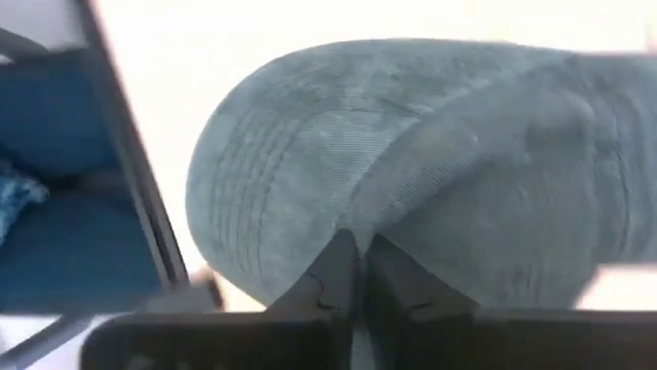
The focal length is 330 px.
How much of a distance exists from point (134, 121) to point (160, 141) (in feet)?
0.069

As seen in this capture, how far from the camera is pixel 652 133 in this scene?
110mm

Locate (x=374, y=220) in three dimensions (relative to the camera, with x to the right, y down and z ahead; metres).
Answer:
(0.015, 0.010, 0.103)

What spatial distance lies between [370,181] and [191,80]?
132mm

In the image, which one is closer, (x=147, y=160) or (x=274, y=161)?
(x=274, y=161)

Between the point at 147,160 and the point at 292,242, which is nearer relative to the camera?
the point at 292,242

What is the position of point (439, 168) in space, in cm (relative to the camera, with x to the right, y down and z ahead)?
(3.5, -0.6, 10.1)

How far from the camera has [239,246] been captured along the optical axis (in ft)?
0.433

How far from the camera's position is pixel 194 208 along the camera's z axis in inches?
5.44

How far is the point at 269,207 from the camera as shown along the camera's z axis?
12.2cm

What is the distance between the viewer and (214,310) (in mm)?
199

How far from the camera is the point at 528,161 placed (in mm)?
107

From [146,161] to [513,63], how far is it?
19.5 cm

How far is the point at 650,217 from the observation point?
4.59 inches

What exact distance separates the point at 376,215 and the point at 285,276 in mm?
43

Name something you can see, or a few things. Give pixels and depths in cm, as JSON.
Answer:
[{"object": "crown", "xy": [503, 185], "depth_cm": 10.7}]

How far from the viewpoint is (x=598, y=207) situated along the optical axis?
0.114 m

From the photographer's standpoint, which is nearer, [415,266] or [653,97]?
[415,266]
